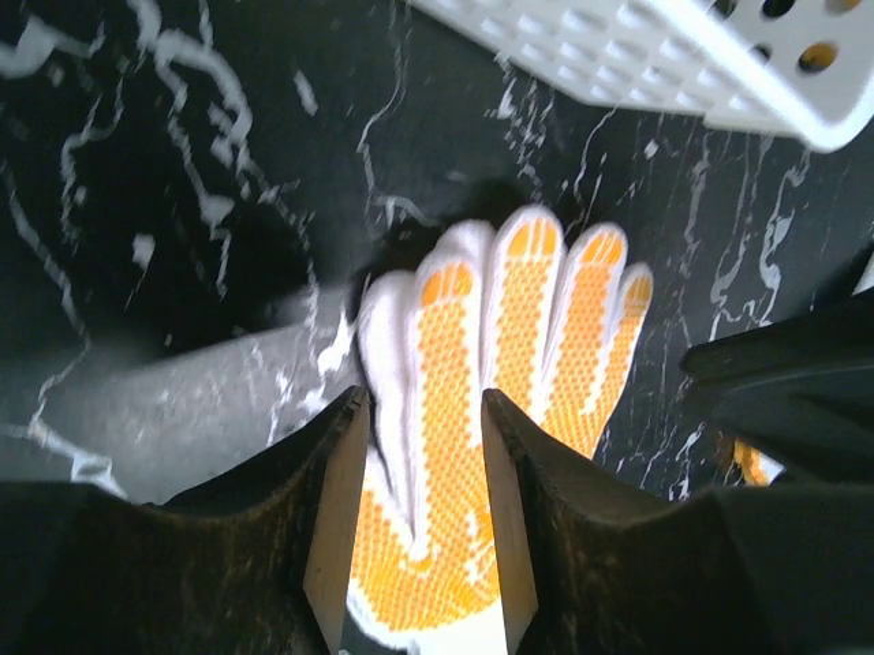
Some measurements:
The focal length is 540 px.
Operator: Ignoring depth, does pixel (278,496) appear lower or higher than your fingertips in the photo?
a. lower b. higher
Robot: a
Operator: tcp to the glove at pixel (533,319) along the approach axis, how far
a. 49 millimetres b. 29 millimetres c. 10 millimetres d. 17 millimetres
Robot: a
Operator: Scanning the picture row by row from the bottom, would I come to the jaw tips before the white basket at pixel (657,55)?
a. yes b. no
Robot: a
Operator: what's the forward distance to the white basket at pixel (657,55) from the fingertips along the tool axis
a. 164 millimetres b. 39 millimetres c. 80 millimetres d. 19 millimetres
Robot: b
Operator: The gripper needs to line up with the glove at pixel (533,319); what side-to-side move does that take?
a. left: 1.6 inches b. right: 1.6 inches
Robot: b
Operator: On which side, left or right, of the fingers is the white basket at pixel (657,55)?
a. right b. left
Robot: a
